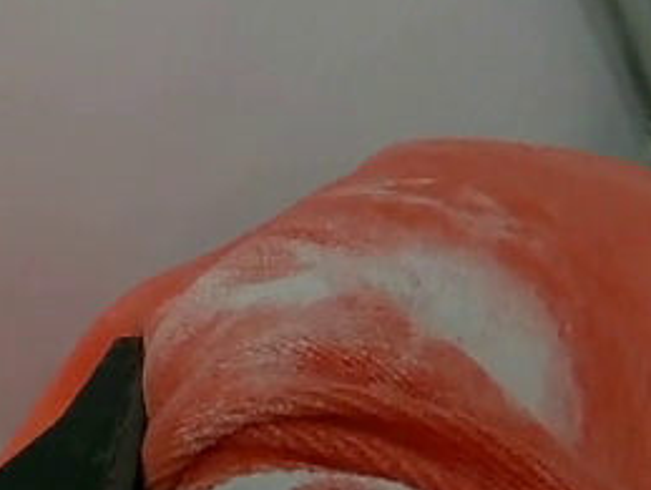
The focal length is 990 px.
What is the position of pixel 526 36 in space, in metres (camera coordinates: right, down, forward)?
(0.088, -0.093, 0.457)

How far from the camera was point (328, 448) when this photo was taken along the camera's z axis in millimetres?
102

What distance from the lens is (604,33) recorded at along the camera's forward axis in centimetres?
51.1

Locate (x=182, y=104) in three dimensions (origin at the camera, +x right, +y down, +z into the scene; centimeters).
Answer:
(-4.5, -4.4, 30.3)

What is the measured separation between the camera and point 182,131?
30.5cm

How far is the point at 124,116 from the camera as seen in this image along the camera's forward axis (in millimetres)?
286

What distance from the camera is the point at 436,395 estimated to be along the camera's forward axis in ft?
0.354

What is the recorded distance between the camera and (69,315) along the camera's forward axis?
28.2 cm

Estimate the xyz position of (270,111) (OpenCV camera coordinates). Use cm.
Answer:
(-2.0, -4.5, 33.5)

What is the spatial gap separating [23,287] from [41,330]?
0.015 meters

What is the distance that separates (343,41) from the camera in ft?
1.180

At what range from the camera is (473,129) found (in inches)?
17.23

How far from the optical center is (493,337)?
0.120 m
